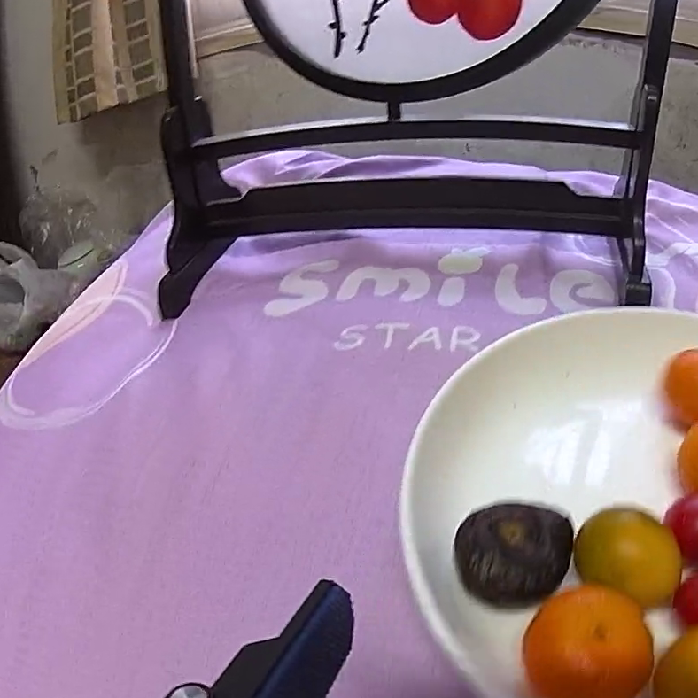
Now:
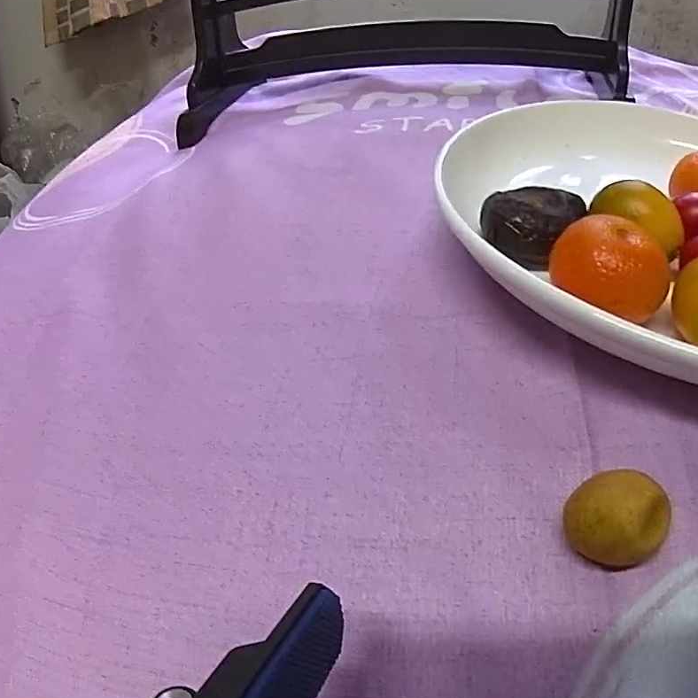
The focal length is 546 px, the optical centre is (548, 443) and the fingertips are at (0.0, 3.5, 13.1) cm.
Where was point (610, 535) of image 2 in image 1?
out of view
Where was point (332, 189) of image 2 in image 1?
[303, 447]
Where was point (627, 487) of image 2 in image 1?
out of view
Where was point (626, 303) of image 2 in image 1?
out of view
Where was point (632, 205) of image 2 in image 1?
[621, 547]
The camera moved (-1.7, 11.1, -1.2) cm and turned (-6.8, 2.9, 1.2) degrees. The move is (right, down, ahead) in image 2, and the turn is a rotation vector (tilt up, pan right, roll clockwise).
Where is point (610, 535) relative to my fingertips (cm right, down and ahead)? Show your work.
In image 1: out of view, so can't triangulate
Estimated depth ≈ 14.0 cm
Right of the camera = (x - centre x) * depth / focal length = (610 - 548) * 14.0 / 546 = 1.6 cm
Down from the camera = (y - centre y) * depth / focal length = (535 - 443) * 14.0 / 546 = 2.4 cm
Offset = (right, down, depth) - fingertips = (1.6, 2.4, 14.0) - (0.0, 3.5, 13.1) = (1.6, -1.1, 0.9) cm
Between the fingers? maybe
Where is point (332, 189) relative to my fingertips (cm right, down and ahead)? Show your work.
In image 1: (303, 447)
Lens distortion: too large to triangulate
Estimated depth ≈ 25.4 cm
Right of the camera ≈ -11.6 cm
Down from the camera ≈ -13.7 cm
Offset = (right, down, depth) - fingertips = (-11.6, -13.7, 25.4) - (0.0, 3.5, 13.1) = (-11.6, -17.2, 12.3) cm
Between the fingers? no
